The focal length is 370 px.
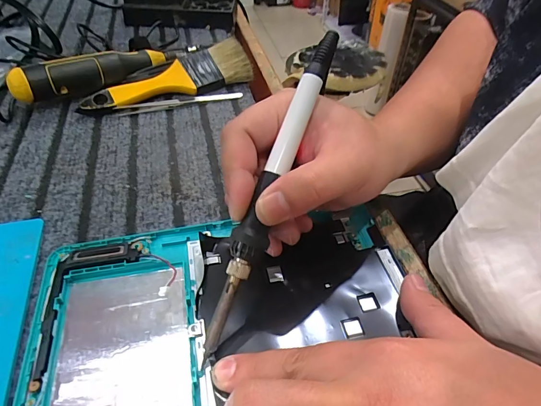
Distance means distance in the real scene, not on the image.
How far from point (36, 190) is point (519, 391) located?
0.34 metres

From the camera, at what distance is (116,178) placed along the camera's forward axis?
1.051ft

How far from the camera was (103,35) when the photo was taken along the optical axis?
52.4 cm

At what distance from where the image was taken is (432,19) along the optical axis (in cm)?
140.7

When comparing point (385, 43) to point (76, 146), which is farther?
point (385, 43)

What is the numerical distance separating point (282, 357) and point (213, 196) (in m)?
0.16

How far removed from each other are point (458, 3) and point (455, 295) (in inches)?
56.14

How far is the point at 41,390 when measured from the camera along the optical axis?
19.3 cm

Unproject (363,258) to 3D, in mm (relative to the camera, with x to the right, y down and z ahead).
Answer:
(65, 39, 261)

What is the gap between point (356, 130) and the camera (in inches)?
9.00

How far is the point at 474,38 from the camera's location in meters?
0.33

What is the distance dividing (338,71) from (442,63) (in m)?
0.84

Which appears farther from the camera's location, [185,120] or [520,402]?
[185,120]

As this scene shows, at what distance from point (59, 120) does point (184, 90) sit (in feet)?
0.43

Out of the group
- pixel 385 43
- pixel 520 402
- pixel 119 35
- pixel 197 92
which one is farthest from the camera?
pixel 385 43

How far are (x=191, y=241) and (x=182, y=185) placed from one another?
67mm

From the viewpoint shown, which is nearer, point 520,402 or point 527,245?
point 520,402

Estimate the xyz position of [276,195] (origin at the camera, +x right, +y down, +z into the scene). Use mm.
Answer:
(3, -4, 199)

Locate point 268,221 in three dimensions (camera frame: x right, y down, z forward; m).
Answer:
(-0.001, 0.010, 0.202)

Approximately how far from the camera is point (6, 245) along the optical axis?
0.26 meters

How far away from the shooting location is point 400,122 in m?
0.28

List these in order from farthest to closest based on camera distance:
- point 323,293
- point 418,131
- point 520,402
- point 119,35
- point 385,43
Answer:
point 385,43, point 119,35, point 418,131, point 323,293, point 520,402

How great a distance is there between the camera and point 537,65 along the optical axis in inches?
9.70
